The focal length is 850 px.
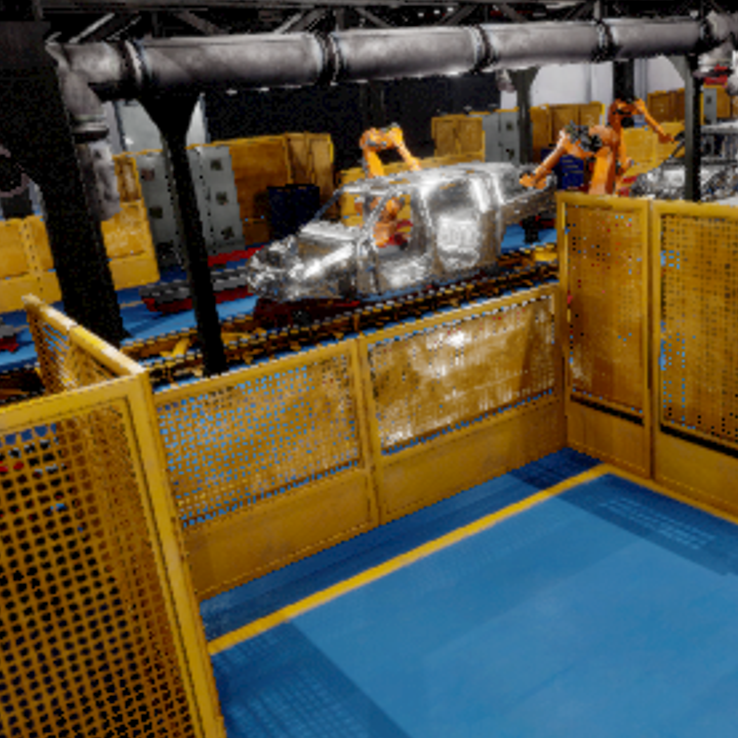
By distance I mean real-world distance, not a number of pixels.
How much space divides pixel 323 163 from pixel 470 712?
15.2m

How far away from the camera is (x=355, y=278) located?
1139 cm

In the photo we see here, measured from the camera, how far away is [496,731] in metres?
4.34

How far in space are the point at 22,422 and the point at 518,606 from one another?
3.37 metres

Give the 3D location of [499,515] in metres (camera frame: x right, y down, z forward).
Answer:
(1.04, 1.13, 6.47)

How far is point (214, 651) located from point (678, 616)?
2849 millimetres

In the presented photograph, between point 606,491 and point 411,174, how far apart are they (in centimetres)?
781

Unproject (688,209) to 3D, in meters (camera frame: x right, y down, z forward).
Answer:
(2.23, -1.10, 5.69)

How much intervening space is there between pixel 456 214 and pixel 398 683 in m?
10.2

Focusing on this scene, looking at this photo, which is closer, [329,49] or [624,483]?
[624,483]

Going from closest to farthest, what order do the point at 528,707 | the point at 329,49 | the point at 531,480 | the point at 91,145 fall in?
the point at 528,707 < the point at 531,480 < the point at 91,145 < the point at 329,49

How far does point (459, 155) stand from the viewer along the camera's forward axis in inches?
768

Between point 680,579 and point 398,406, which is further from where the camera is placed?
point 398,406

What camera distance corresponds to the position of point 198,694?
370cm

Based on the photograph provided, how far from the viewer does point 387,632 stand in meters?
5.28

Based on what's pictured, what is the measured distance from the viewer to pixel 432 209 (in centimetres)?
1388

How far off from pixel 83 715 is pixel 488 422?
395 cm

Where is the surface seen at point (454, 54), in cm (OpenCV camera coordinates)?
(100, -348, 947)

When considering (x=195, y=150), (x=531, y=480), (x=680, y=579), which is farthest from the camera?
(x=195, y=150)

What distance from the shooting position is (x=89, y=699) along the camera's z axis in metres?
3.86

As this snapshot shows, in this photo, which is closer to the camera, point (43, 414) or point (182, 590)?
point (43, 414)

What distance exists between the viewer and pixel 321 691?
485 centimetres

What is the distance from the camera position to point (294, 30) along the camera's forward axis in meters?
9.06
